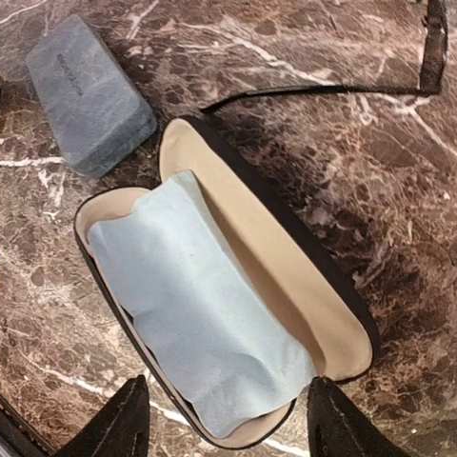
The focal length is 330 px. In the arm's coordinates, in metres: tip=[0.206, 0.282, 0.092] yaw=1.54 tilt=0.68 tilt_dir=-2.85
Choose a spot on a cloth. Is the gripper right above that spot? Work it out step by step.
Cloth: pixel (224, 351)
Where the gripper would land: (259, 358)
Error right in the image ≈ -0.017 m
Error up in the image ≈ 0.002 m
Image right, in the arm's axes = (cos(yaw), sin(yaw)) = (cos(1.54), sin(1.54)) = (0.031, 1.000)
Image up, in the arm's axes = (-sin(yaw), cos(yaw)) = (-1.000, 0.031)
Move = error right × image right + error up × image up = -0.017 × (0.031, 1.000) + 0.002 × (-1.000, 0.031) = (-0.003, -0.017) m
Goal = tip + move = (0.206, 0.282) + (-0.003, -0.017) = (0.203, 0.265) m
Distance to move = √((-0.003)² + (-0.017)²) = 0.017 m
Lined up (within 0.02 m)? 0.017 < 0.02, so yes
